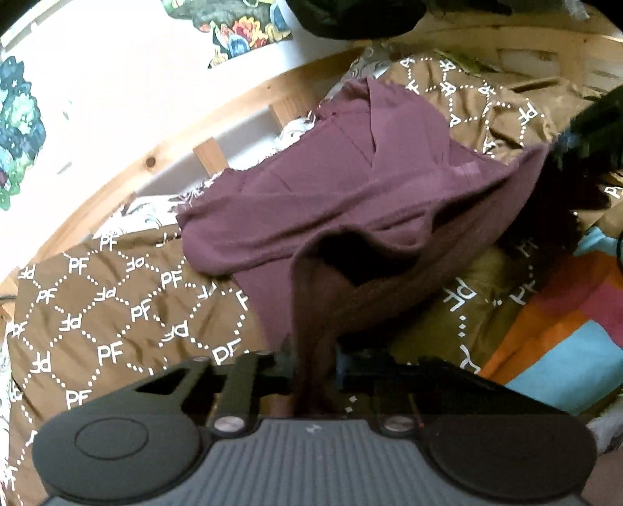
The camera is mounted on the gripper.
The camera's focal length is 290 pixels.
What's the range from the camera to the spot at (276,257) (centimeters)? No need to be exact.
32 centimeters from the camera.
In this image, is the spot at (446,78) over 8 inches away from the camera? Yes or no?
yes
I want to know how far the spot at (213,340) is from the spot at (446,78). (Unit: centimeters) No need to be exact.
My estimate is 53 centimeters.
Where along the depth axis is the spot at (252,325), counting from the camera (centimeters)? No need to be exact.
Maybe 28 centimeters.
